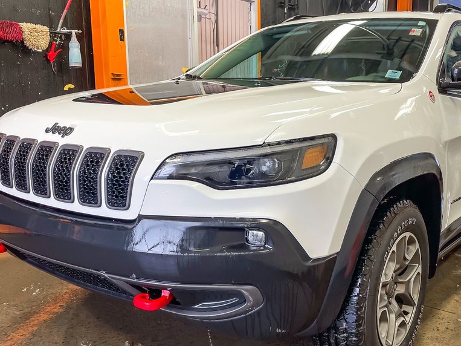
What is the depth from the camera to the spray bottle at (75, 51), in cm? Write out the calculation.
Edge pixels: (73, 30), (75, 67)
Physical size across the line of sight ≈ 30.2 cm
Size in pixels = √((75 - 73)² + (67 - 30)²) = 37 px
Focal length ≈ 490 px
Distance = focal length × physical size / size in pixels = 490 × 30.2 / 37 = 399.9 cm
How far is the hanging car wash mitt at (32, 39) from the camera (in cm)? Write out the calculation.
Edge pixels: (22, 36), (50, 36)
Physical size across the line of sight ≈ 21.8 cm
Size in pixels = 50 - 22 = 28 px
Distance = focal length × physical size / size in pixels = 490 × 21.8 / 28 = 381.5 cm
